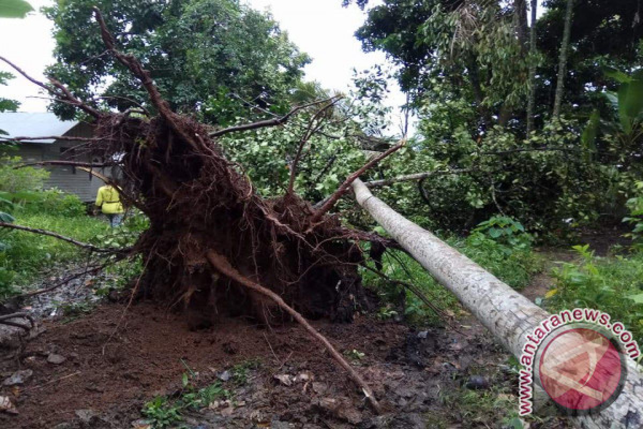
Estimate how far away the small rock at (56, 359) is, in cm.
277.5
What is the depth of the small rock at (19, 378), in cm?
257.0
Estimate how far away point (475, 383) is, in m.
2.611
